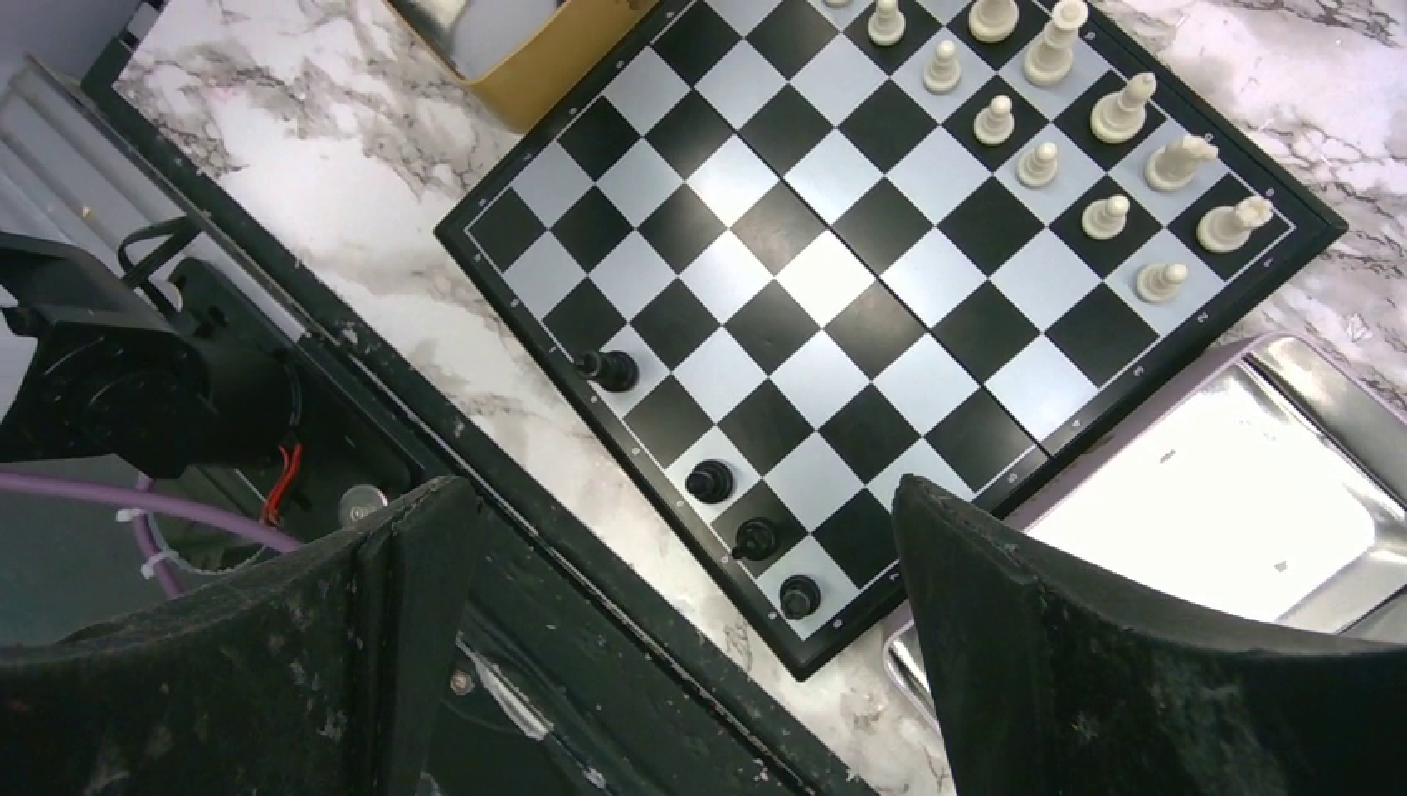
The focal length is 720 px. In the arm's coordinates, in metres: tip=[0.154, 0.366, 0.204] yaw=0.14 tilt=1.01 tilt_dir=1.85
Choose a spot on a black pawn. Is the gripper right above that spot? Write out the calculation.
Black pawn: pixel (608, 368)
Going straight down, the gripper lands at: (788, 492)
Gap right in the image ≈ -0.077 m
Gap up in the image ≈ 0.056 m
Image right, in the arm's axes = (cos(yaw), sin(yaw)) = (cos(0.14), sin(0.14)) = (0.990, 0.140)
Image up, in the arm's axes = (-sin(yaw), cos(yaw)) = (-0.140, 0.990)
Move = gap right × image right + gap up × image up = -0.077 × (0.990, 0.140) + 0.056 × (-0.140, 0.990) = (-0.084, 0.045) m
Goal = tip + move = (0.154, 0.366) + (-0.084, 0.045) = (0.070, 0.411) m
Length of the move = √((-0.084)² + 0.045²) = 0.095 m
Lined up (within 0.02 m)? 0.095 ≥ 0.02, so no
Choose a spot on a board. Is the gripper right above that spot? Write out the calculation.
Board: pixel (754, 223)
Going straight down, the gripper lands at: (788, 492)
Gap right in the image ≈ -0.011 m
Gap up in the image ≈ 0.121 m
Image right, in the arm's axes = (cos(yaw), sin(yaw)) = (cos(0.14), sin(0.14)) = (0.990, 0.140)
Image up, in the arm's axes = (-sin(yaw), cos(yaw)) = (-0.140, 0.990)
Move = gap right × image right + gap up × image up = -0.011 × (0.990, 0.140) + 0.121 × (-0.140, 0.990) = (-0.028, 0.118) m
Goal = tip + move = (0.154, 0.366) + (-0.028, 0.118) = (0.126, 0.484) m
Length of the move = √((-0.028)² + 0.118²) = 0.121 m
Lined up (within 0.02 m)? 0.121 ≥ 0.02, so no
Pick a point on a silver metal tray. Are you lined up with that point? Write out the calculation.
Silver metal tray: pixel (1233, 501)
Going straight down, the gripper lands at: (788, 492)
Gap right in the image ≈ 0.178 m
Gap up in the image ≈ -0.006 m
Image right, in the arm's axes = (cos(yaw), sin(yaw)) = (cos(0.14), sin(0.14)) = (0.990, 0.140)
Image up, in the arm's axes = (-sin(yaw), cos(yaw)) = (-0.140, 0.990)
Move = gap right × image right + gap up × image up = 0.178 × (0.990, 0.140) + (-0.006) × (-0.140, 0.990) = (0.177, 0.019) m
Goal = tip + move = (0.154, 0.366) + (0.177, 0.019) = (0.331, 0.385) m
Length of the move = √(0.177² + 0.019²) = 0.178 m
Lined up (within 0.02 m)? 0.178 ≥ 0.02, so no
